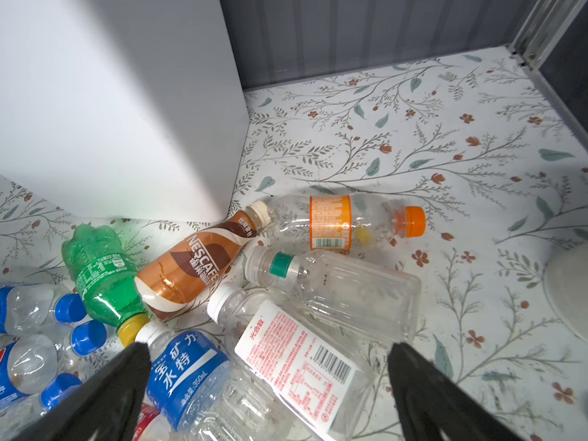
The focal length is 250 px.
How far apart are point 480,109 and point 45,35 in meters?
0.467

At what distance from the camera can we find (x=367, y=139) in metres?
0.368

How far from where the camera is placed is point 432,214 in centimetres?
30.6

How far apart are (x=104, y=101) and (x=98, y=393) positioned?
0.172m

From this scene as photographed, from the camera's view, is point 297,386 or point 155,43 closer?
point 155,43

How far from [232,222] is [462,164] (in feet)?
0.967

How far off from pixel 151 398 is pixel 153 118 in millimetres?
213

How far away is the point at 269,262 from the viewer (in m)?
0.256

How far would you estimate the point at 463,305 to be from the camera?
0.855ft

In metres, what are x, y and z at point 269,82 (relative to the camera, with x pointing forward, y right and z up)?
(0.480, -0.050, 0.255)

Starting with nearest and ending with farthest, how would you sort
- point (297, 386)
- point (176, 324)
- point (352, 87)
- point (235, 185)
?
point (297, 386), point (176, 324), point (235, 185), point (352, 87)

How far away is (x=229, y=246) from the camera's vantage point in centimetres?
27.0

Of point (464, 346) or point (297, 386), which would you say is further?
point (464, 346)

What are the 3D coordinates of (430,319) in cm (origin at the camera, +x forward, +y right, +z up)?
(25.7, 13.0, -8.9)

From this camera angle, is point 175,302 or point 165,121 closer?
point 165,121

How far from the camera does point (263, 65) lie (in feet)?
1.482

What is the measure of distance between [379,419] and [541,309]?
17.7 cm

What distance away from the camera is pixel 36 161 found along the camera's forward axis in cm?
22.5

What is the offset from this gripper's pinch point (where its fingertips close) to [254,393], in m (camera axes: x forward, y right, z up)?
(0.139, -0.027, -0.104)

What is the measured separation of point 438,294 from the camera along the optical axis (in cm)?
26.7

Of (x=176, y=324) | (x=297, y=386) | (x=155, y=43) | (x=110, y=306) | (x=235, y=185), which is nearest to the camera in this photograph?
(x=155, y=43)

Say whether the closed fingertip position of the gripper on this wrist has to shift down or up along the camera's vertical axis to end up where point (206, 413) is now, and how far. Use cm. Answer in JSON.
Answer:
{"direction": "down", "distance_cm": 9.0}

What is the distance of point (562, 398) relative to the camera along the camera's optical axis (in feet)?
0.736

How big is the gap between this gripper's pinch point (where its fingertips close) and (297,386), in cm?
13.1

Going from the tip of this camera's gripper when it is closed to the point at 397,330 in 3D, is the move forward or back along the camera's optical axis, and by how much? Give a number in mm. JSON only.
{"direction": "forward", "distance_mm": 109}

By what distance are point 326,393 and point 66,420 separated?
0.592 ft

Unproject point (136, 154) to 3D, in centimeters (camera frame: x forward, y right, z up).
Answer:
(20.6, -14.1, 5.5)
